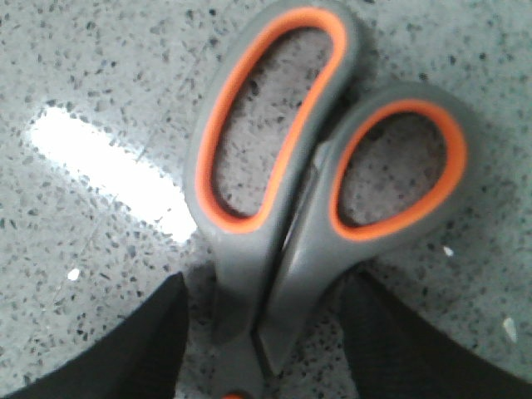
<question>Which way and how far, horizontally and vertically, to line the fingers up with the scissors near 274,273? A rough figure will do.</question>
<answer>0cm right, then 1cm up</answer>
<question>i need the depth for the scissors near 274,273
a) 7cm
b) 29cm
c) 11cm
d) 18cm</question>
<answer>c</answer>
